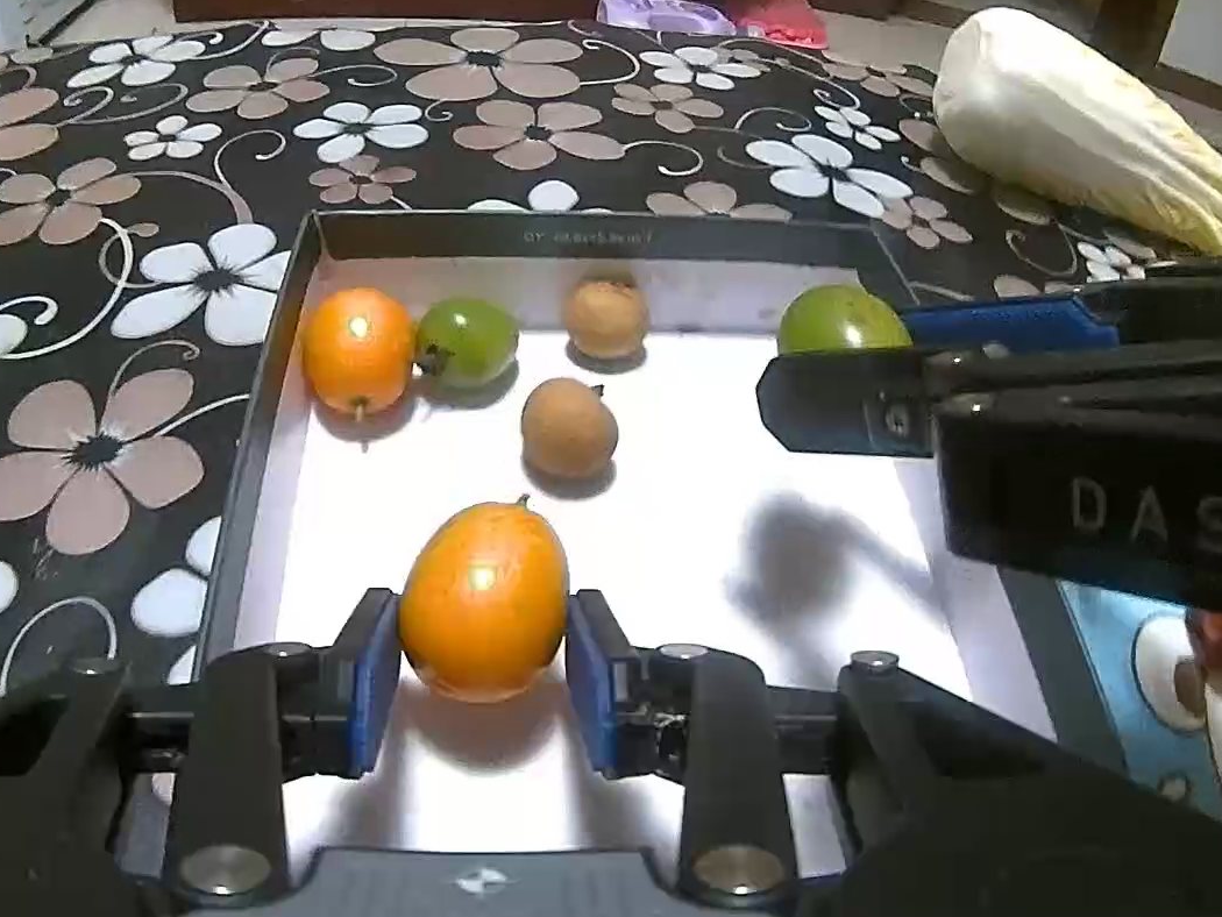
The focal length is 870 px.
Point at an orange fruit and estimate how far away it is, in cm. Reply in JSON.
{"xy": [483, 599], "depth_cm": 14.5}
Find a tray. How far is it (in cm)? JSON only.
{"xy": [729, 541], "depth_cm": 21.6}
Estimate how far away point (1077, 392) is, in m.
0.082
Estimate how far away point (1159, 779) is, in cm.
15.8
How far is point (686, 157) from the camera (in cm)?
36.7
